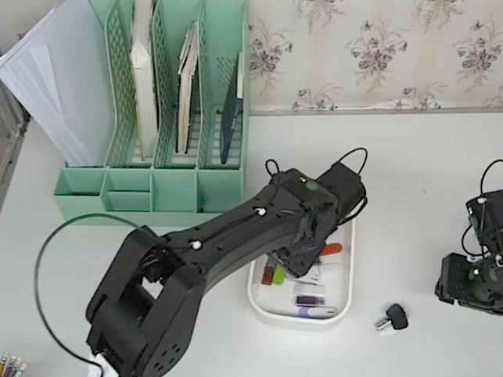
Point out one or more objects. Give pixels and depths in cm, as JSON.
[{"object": "beige notebook in organizer", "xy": [192, 46], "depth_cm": 104.1}, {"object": "white book in organizer", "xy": [141, 55], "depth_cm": 94.5}, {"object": "white paper stack", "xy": [60, 73], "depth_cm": 96.5}]
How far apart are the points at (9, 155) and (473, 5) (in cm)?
99.6
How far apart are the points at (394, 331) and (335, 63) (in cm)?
55.4
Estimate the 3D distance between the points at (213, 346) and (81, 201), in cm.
34.2
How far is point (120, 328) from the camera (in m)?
0.55
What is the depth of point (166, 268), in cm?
57.1
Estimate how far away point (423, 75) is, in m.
1.23
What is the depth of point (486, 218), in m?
0.73
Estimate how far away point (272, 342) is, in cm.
91.7
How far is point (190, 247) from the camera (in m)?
0.56
